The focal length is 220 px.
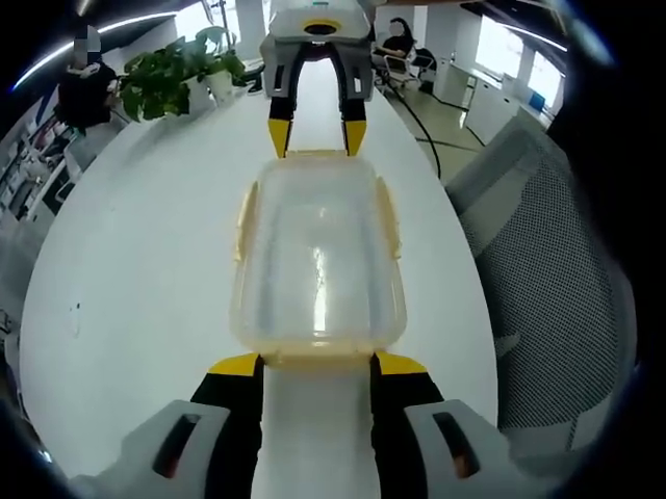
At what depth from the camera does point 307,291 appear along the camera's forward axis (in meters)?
0.192

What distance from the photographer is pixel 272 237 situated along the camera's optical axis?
0.692ft

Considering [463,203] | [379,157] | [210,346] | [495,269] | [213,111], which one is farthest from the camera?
[213,111]

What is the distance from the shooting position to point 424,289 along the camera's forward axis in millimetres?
205

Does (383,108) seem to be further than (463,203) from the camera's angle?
Yes

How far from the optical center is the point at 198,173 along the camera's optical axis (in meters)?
0.314

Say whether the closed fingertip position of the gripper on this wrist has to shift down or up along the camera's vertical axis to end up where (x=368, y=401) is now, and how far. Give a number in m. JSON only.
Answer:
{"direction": "down", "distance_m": 0.076}

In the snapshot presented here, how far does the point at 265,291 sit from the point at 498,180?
1.041 ft

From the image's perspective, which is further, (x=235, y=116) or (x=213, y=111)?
(x=213, y=111)

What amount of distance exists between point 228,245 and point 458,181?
0.325m

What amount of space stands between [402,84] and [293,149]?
3.819 m

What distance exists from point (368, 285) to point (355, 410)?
0.372ft

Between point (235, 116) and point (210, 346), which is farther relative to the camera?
point (235, 116)

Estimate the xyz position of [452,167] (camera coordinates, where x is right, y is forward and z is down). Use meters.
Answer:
(1.122, 1.621, -0.739)

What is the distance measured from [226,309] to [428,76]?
175.71 inches

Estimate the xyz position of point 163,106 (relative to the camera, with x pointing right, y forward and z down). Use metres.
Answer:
(-0.435, 0.371, -0.389)

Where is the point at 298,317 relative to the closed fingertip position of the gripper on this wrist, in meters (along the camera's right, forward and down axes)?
(-0.021, 0.056, 0.006)

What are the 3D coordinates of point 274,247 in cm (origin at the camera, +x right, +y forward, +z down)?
(-4.9, 20.7, -0.3)

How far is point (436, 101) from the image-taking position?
8.612 feet

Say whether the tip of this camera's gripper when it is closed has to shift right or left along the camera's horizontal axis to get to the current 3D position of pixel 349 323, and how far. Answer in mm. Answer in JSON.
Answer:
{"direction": "right", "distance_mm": 22}

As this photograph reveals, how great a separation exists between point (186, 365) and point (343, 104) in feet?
0.958

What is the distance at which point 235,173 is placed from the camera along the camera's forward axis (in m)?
0.306

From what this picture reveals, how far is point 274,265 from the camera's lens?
7.90 inches

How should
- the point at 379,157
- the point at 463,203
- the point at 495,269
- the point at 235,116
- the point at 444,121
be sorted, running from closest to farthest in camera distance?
1. the point at 495,269
2. the point at 463,203
3. the point at 379,157
4. the point at 235,116
5. the point at 444,121

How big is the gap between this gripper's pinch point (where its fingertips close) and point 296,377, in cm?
7.2

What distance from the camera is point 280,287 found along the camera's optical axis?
192 millimetres

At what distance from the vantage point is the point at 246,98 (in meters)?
0.510
